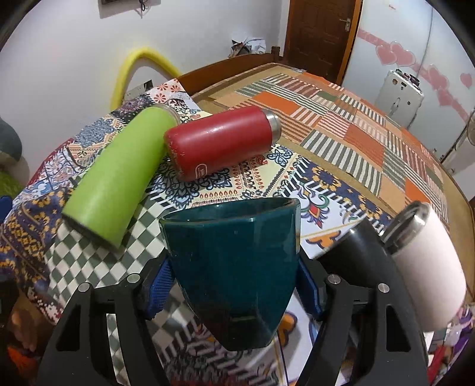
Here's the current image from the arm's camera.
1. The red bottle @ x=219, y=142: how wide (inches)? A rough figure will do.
About 2 in
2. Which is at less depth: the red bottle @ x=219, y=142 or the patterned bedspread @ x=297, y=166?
The red bottle
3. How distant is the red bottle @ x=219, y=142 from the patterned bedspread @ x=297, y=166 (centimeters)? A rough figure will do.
About 11 cm
